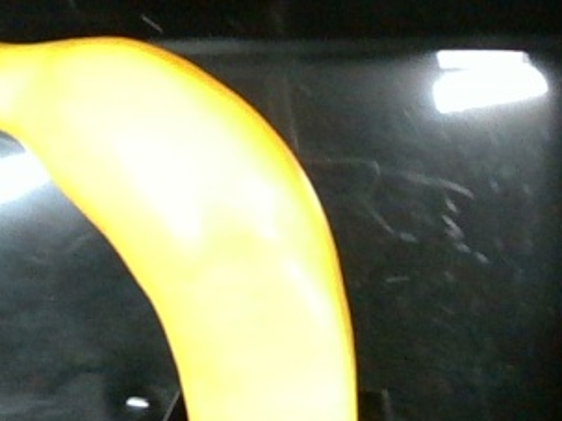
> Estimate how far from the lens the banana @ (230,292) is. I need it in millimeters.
Around 129 millimeters.
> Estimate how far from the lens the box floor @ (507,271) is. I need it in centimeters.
Roughly 21.0 centimeters.
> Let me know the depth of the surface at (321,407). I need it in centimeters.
Roughly 12.9 centimeters.
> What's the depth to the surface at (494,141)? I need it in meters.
Roughly 0.207 meters from the viewpoint.
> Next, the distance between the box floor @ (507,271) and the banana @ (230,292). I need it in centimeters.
I'd say 11.1 centimeters.
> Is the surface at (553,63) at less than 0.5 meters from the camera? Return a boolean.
True
